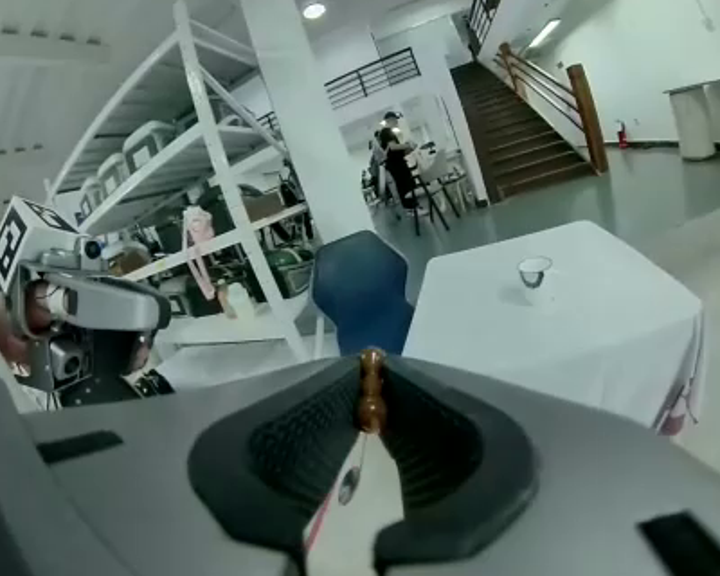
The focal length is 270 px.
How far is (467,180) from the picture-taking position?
9.605ft

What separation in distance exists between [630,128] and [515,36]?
8.396 feet

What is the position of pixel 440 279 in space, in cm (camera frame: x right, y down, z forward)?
(27.3, -2.3, 91.1)

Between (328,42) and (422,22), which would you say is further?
(328,42)

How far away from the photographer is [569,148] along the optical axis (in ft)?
8.409

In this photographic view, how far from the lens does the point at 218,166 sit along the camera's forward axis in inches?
35.32

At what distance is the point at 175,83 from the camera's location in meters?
0.995

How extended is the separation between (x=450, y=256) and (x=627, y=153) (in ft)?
12.352

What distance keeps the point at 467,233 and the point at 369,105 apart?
484.4 cm

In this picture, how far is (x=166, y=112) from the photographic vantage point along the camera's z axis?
123.1 cm

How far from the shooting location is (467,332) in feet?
2.070

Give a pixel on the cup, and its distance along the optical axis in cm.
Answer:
(533, 272), 53.8 cm

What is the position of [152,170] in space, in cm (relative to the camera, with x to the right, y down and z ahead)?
(-97.3, -48.8, 101.6)

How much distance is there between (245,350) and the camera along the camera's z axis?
2191mm

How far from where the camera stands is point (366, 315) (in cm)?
131.4

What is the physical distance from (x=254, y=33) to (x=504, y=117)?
3872mm

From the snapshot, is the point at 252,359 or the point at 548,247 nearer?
the point at 548,247

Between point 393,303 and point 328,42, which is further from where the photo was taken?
point 328,42
